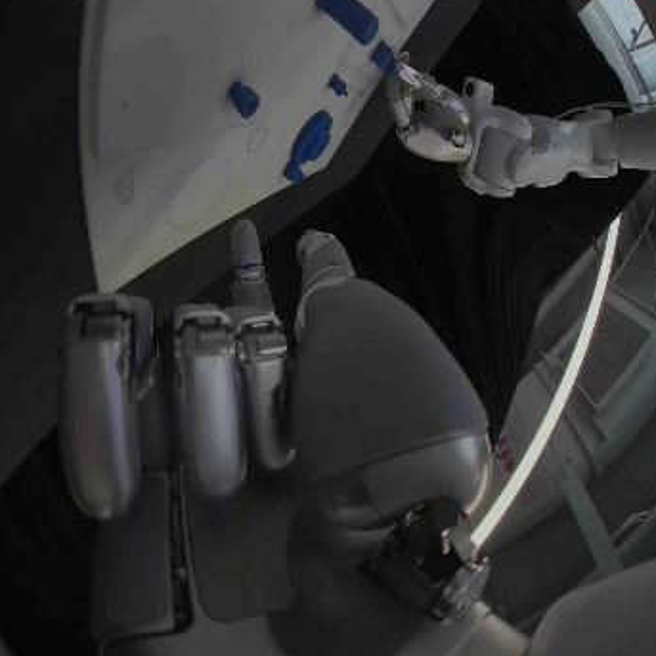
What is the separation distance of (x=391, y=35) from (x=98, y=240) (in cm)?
33.2

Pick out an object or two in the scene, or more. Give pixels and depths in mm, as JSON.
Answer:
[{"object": "blue disc", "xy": [310, 140], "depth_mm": 248}]

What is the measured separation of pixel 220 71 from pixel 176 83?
26 millimetres

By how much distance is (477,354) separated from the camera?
1012mm

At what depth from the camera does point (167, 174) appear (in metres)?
0.130

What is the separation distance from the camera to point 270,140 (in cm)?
20.6

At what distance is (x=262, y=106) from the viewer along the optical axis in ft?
0.460

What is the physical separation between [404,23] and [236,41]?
0.854 ft

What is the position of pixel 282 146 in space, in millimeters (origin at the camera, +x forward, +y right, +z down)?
(232, -46, -149)

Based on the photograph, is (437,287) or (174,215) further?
(437,287)

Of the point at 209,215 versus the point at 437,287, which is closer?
the point at 209,215

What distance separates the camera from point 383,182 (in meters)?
0.937

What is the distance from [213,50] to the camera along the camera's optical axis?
0.260 feet

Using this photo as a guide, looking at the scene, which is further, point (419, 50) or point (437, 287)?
point (437, 287)

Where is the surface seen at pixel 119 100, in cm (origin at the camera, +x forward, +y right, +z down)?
(6.0, -8.0, -6.7)

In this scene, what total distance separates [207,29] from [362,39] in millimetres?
84

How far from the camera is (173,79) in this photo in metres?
0.074

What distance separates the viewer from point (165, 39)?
0.189ft
